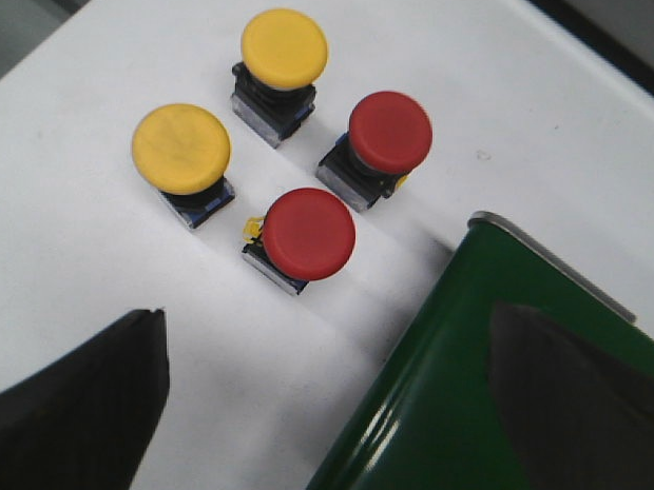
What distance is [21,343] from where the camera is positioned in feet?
0.82

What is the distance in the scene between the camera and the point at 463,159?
1.023 ft

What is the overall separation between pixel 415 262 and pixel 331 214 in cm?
9.9

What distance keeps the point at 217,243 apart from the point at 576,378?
0.21 meters

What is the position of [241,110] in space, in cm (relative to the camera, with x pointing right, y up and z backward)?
(-4.6, 7.2, -27.7)

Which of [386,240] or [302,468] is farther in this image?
[386,240]

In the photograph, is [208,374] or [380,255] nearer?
[208,374]

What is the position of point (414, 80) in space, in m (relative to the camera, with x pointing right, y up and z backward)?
(0.053, 0.101, -0.315)

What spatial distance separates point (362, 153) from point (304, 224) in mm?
42

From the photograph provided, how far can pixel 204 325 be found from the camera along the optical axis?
266mm

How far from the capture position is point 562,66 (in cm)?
33.9

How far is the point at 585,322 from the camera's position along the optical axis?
9.08 inches

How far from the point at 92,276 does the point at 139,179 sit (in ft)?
0.18

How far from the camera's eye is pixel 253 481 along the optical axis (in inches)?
10.17

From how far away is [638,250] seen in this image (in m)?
0.33

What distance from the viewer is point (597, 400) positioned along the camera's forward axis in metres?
0.08

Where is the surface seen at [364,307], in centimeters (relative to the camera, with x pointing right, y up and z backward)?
(2.0, -3.4, -28.4)

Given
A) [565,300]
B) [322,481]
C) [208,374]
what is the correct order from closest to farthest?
[322,481] < [565,300] < [208,374]

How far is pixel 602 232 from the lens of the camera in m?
0.32

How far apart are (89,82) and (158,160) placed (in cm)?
11.1

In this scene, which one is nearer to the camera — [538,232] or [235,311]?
[235,311]

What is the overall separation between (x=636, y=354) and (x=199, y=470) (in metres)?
0.21

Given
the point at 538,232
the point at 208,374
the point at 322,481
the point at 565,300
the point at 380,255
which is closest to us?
the point at 322,481
